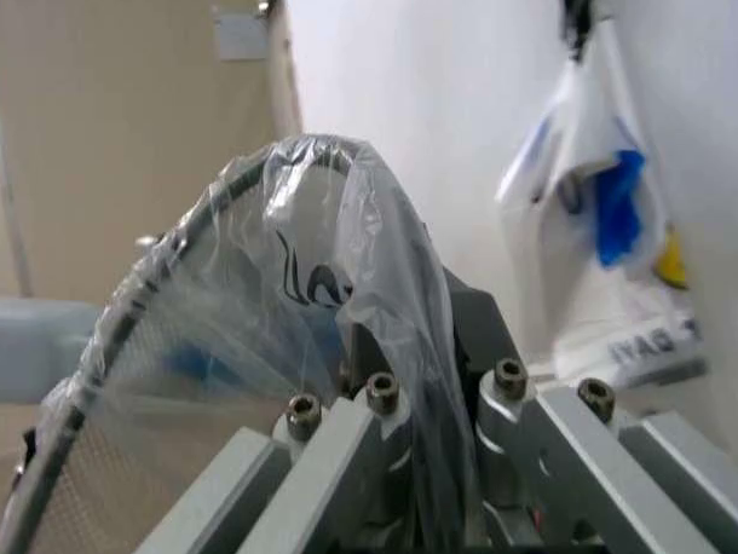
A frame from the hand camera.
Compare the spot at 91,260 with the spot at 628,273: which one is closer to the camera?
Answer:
the spot at 628,273
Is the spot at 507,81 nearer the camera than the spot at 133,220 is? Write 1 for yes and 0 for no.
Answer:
1
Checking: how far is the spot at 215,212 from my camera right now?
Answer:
18.5 cm
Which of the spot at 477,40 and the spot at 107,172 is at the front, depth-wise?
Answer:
the spot at 477,40
